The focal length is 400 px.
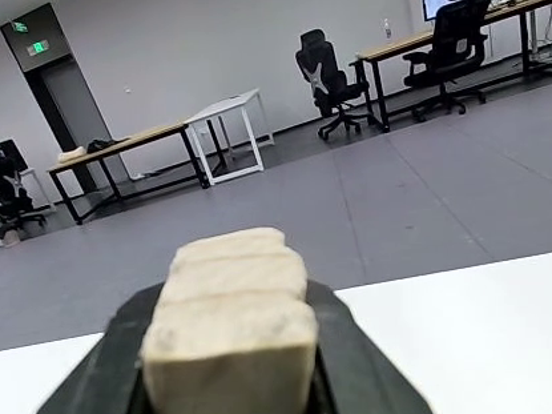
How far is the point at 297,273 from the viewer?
2.86 inches

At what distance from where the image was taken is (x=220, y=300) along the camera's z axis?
0.06 metres

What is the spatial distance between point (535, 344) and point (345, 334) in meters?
0.31

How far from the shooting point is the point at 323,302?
0.07m

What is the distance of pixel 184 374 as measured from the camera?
0.06 meters

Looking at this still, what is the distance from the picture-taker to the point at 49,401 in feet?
0.18

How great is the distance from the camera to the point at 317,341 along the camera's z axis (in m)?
0.06

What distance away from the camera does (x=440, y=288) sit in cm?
39.0

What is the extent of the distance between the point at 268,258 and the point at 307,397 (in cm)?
2.7

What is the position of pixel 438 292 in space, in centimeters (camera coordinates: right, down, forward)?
(15.1, 8.1, 38.5)

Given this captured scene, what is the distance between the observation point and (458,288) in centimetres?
38.3

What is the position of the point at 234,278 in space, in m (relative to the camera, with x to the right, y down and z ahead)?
(-0.007, 0.013, 0.070)

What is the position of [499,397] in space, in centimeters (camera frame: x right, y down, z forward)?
(15.2, 13.0, 27.8)

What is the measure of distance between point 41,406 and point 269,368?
33 mm

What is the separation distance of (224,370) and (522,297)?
14.58 inches

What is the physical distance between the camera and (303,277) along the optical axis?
2.88 inches
